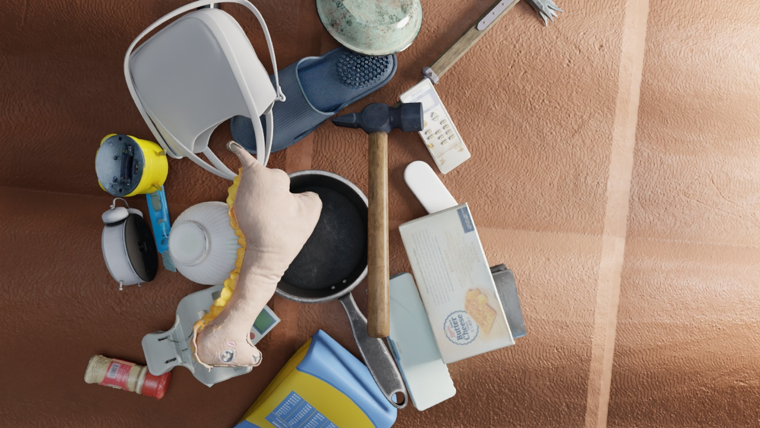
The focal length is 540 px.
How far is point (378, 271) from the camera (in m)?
0.724
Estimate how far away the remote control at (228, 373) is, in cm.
78.8
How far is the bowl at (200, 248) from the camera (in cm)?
74.1
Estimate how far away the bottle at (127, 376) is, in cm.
76.7
